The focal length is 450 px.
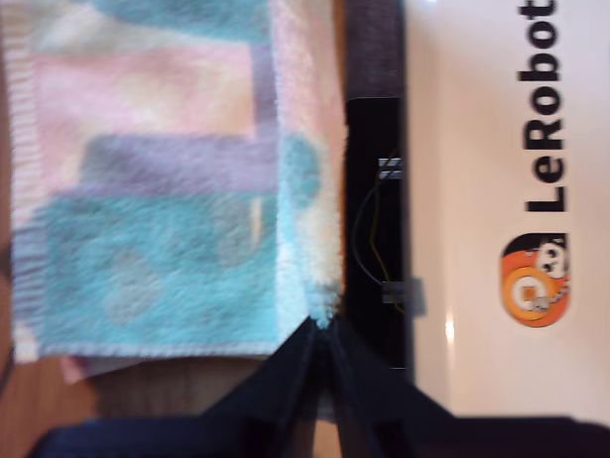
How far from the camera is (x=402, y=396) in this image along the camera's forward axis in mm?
85

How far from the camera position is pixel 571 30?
9.43 inches

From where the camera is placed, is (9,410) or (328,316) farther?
(9,410)

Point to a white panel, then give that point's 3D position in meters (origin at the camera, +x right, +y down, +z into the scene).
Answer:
[510, 187], at (0.107, -0.021, 0.233)

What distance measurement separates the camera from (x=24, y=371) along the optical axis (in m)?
0.23

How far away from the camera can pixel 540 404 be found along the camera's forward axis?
22.9 centimetres

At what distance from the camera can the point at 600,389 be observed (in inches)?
9.03

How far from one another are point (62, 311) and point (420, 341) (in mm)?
180

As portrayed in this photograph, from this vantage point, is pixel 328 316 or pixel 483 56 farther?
pixel 483 56

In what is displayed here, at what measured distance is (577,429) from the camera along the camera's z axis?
54mm

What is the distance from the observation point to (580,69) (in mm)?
238

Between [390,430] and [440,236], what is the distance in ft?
0.58

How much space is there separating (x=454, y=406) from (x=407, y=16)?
205 mm

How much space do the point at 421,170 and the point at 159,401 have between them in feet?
0.58

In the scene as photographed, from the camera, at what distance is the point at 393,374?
0.313 ft

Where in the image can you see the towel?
(174, 178)

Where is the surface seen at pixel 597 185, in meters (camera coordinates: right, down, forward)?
(0.152, -0.022, 0.234)

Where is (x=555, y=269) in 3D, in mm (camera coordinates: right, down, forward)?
(129, 21, 231)
